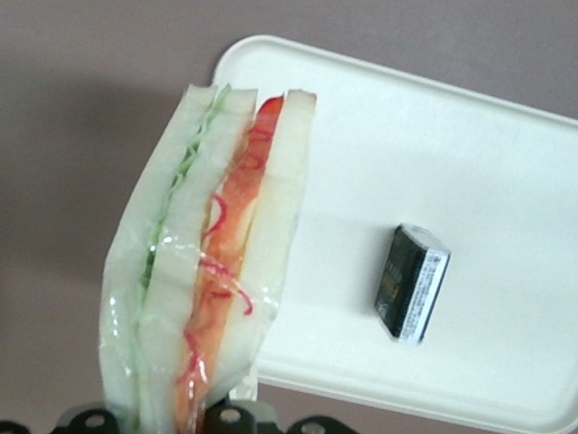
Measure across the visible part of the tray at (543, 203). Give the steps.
Actual size ≈ 27.5 cm
Edge pixels: (372, 405), (459, 88)
Apparent size = √((459 - 372)² + (405 - 88)²) = 329 px
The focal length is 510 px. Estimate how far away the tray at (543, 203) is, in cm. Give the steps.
Depth = focal length × actual size / apparent size = 510 × 27.5 / 329 = 42.6 cm
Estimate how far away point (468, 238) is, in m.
0.409
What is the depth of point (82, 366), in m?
0.436
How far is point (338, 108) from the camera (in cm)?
38.1
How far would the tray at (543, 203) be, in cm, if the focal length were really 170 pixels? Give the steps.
Depth = focal length × actual size / apparent size = 170 × 27.5 / 329 = 14.2 cm
